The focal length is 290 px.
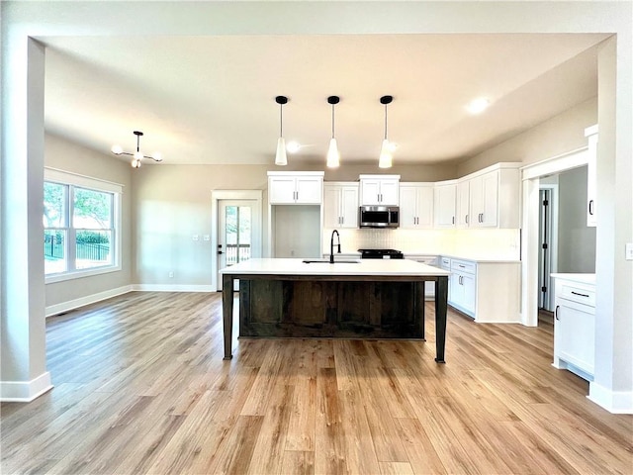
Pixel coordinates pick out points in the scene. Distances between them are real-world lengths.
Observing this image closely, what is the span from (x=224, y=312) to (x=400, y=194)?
4019 mm

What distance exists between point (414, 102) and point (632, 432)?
10.1 feet

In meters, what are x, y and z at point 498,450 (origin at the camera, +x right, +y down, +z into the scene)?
(1.01, 1.18, 1.63)

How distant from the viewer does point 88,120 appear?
3.78 metres

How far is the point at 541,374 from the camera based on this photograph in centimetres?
255

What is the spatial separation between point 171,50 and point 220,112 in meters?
1.20

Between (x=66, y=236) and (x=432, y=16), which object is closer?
(x=432, y=16)

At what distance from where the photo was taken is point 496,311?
13.5 ft

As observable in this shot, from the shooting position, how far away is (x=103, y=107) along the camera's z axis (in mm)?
3410

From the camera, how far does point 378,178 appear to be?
545 cm

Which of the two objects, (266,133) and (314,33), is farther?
(266,133)

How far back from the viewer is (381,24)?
2.09 m

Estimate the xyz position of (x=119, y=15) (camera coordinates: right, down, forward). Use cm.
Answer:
(-144, -163, 215)

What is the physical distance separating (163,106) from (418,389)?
12.7 ft

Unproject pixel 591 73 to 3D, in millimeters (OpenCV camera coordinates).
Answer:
(2417, -1436, 2578)

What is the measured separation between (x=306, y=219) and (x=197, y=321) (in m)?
2.81

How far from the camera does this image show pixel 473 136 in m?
4.23

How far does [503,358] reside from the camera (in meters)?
2.88

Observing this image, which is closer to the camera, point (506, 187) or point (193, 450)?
point (193, 450)

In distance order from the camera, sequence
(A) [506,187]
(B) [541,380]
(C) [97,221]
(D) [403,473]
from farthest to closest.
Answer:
(C) [97,221] → (A) [506,187] → (B) [541,380] → (D) [403,473]

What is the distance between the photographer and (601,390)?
82.0 inches

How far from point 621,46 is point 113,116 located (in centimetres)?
492

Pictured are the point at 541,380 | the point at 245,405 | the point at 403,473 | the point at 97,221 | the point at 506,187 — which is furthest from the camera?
the point at 97,221
